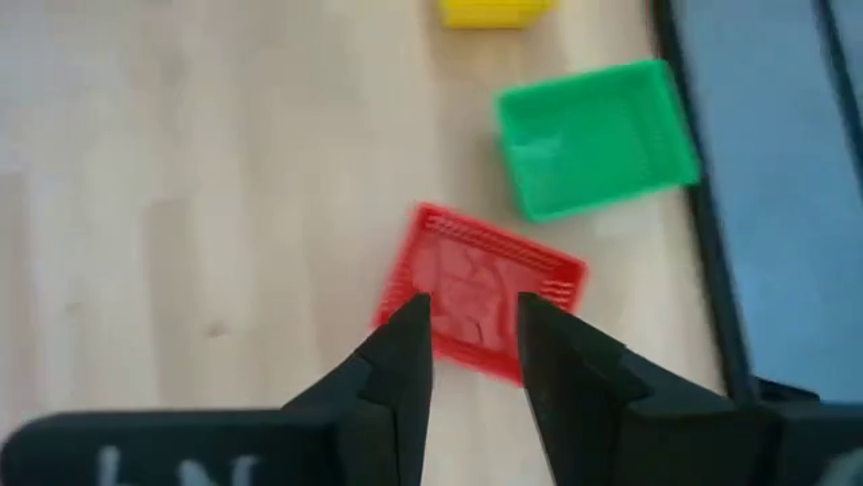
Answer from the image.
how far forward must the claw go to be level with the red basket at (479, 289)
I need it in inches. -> Roughly 10.4 in ahead of the tips.
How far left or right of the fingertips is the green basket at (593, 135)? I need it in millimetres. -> Something like 148 mm right.
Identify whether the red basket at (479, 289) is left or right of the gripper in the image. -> Should be right.
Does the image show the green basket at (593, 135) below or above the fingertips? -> In the image, the green basket at (593, 135) is above the fingertips.
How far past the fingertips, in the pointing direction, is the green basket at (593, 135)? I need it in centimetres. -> Around 33.6 cm to go.
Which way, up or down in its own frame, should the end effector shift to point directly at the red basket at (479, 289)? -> Move down.
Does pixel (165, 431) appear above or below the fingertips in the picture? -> In the picture, pixel (165, 431) is below the fingertips.
